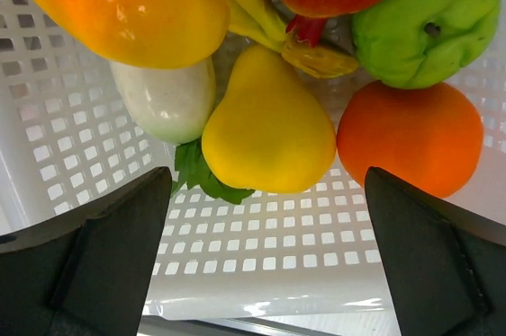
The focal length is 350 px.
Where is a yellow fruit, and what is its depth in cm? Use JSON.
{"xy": [269, 133], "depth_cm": 17.7}
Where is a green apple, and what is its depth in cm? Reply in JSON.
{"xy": [433, 25], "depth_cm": 15.0}
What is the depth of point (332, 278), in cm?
16.7
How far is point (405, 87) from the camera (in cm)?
17.6
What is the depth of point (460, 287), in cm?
7.6
